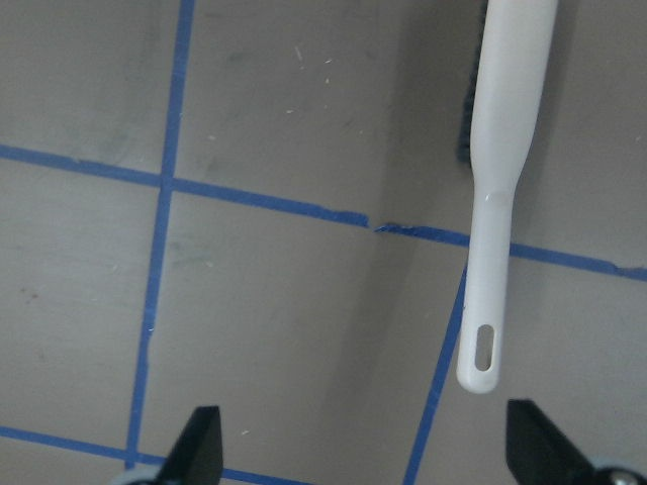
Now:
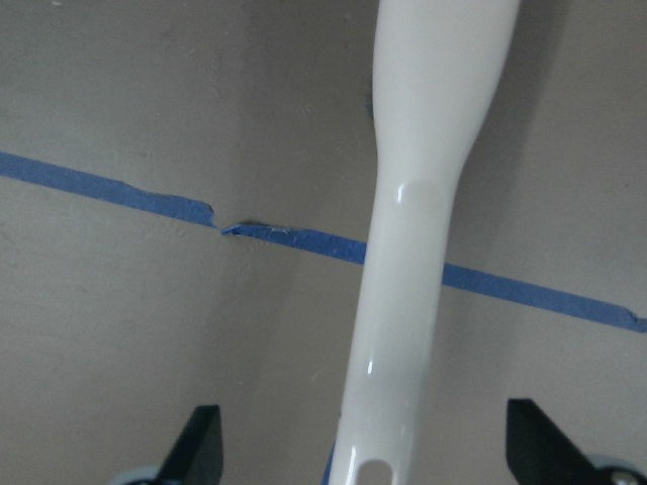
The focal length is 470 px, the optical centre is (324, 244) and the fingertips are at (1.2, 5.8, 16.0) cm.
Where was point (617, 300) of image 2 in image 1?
[604, 257]
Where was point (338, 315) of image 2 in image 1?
[440, 276]
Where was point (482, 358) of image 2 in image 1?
[527, 298]
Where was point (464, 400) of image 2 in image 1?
[517, 327]
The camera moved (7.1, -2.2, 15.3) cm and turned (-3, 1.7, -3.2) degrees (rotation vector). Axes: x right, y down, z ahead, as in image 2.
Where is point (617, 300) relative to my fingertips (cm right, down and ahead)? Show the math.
Match in image 1: (604, 257)
Lens distortion: small
With the camera's turn undone = (604, 257) rotated by (3, -1.7, 3.2) degrees = (585, 247)
Shift in y = 247 − 300 = -53 px
Pixels from centre = 247 − 244 = 3 px
Depth = (focal length × move down − pixels from centre × move ahead) / shift = (470 × (-2.2) − 3 × 15.3) / (-53) = (-1034 − 45.9) / (-53) = -1079.9 / (-53) = 20.4 cm
Right of the camera = (x − centre x) × depth / focal length = (617 − 324) × 20.4 / 470 = 12.7 cm
Down from the camera = (y − centre y) × depth / focal length = (300 − 244) × 20.4 / 470 = 2.4 cm
From the fingertips = (right, down, depth) − fingertips = (12.7, 2.4, 20.4) − (1.2, 5.8, 16.0) = (11.5, -3.4, 4.4) cm
Between the fingers? no
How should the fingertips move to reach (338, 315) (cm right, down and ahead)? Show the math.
Match in image 1: (440, 276)
Lens distortion: small
With the camera's turn undone = (440, 276) rotated by (3, -1.7, 3.2) degrees = (424, 257)
Shift in x = 424 − 338 = 86 px
Pixels from centre = 424 − 324 = 100 px
Depth = (focal length × move right − pixels from centre × move ahead) / shift = (470 × 7.1 − 100 × 15.3) / 86 = (3337 − 1530) / 86 = 1807 / 86 = 21.0 cm
Right of the camera = (x − centre x) × depth / focal length = (338 − 324) × 21.0 / 470 = 0.6 cm
Down from the camera = (y − centre y) × depth / focal length = (315 − 244) × 21.0 / 470 = 3.2 cm
From the fingertips = (right, down, depth) − fingertips = (0.6, 3.2, 21.0) − (1.2, 5.8, 16.0) = (-0.6, -2.6, 5.0) cm
Between the fingers? no
